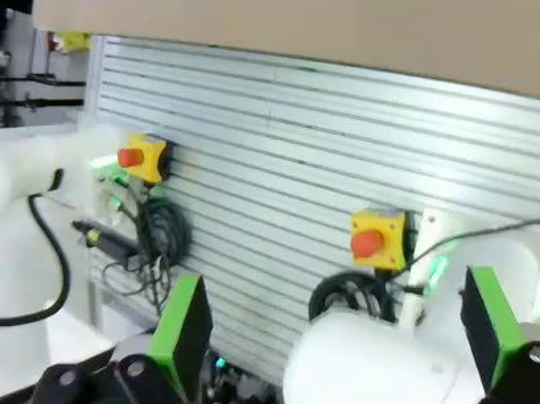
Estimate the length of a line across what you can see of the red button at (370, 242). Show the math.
True size ≈ 4.7 cm
Edge pixels: (351, 249), (384, 238)
Size in the image = √((384 - 351)² + (249 - 238)²) = 35 px
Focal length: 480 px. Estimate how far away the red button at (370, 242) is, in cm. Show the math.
Depth = focal length · true size / size in the image = 480 · 4.7 / 35 = 64.5 cm
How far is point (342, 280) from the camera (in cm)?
74.4
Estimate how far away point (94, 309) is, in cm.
109.5
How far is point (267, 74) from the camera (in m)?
0.80
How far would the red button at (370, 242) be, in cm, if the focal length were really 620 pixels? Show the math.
Depth = focal length · true size / size in the image = 620 · 4.7 / 35 = 83.3 cm
